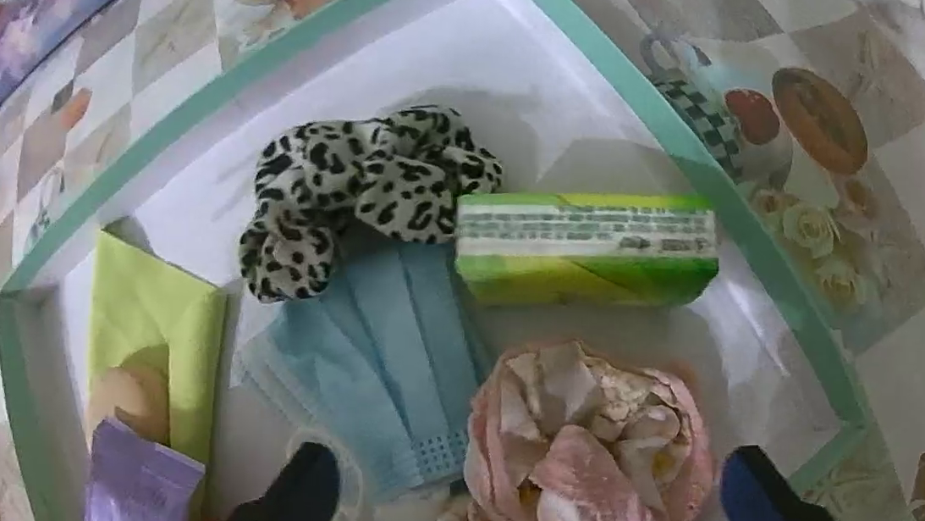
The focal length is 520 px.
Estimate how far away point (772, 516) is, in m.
0.078
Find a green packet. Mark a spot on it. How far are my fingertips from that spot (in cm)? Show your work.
Where the fingertips would meet: at (529, 445), depth ≈ 12.9 cm
Green packet: at (523, 250), depth ≈ 12.3 cm
Ahead = object depth - fingertip depth = 12.3 - 12.9 = -0.6 cm
Right of the fingertips ≈ -0.1 cm
Down from the fingertips ≈ -4.9 cm
Total distance = sqrt(ahead^2 + right^2 + down^2) = sqrt((-0.6)^2 + (-0.1)^2 + (-4.9)^2) = 4.9 cm
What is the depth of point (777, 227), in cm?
17.2
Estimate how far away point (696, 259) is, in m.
0.121
